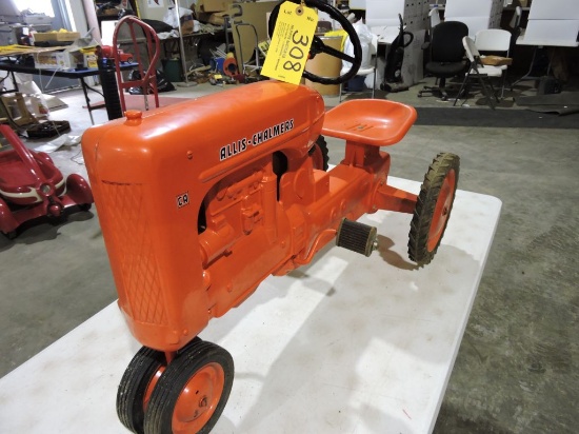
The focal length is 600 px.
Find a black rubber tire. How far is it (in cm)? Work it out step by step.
Location: (430, 209)
Edges: (417, 263), (448, 153)
Size in pixels = sqrt((448 - 417)**2 + (263 - 153)**2) = 114 px
Actual size ~ 25.6 cm
Distance = focal length * actual size / size in pixels = 600 * 25.6 / 114 = 134.7 cm
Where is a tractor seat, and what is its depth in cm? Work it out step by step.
Location: (370, 121)
Edges: (323, 122), (415, 119)
Size in pixels = sqrt((415 - 323)**2 + (122 - 119)**2) = 92 px
Actual size ~ 22.4 cm
Distance = focal length * actual size / size in pixels = 600 * 22.4 / 92 = 146.1 cm
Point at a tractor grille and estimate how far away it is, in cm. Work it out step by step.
Location: (135, 252)
Edges: (118, 183), (153, 323)
Size in pixels = sqrt((153 - 118)**2 + (323 - 183)**2) = 144 px
Actual size ~ 21.9 cm
Distance = focal length * actual size / size in pixels = 600 * 21.9 / 144 = 91.2 cm
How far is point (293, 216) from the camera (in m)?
1.19
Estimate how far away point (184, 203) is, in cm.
91.7
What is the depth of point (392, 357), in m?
1.17
